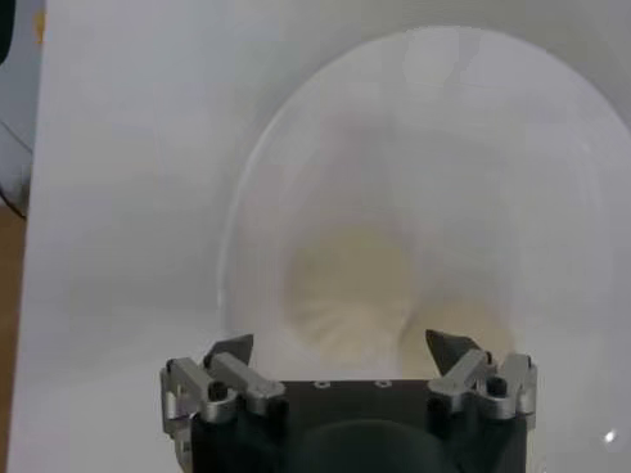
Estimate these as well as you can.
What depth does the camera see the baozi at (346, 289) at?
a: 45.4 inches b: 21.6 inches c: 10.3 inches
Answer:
c: 10.3 inches
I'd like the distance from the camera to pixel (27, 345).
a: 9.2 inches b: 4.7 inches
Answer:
a: 9.2 inches
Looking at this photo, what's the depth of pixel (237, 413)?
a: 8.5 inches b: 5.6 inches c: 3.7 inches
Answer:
b: 5.6 inches
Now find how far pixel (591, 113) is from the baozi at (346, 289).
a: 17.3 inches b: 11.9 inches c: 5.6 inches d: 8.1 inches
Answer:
d: 8.1 inches
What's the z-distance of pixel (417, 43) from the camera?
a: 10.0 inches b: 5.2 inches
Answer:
a: 10.0 inches
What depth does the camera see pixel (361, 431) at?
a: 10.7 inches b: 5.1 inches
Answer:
b: 5.1 inches
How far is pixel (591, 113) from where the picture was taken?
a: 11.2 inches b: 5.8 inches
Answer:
a: 11.2 inches
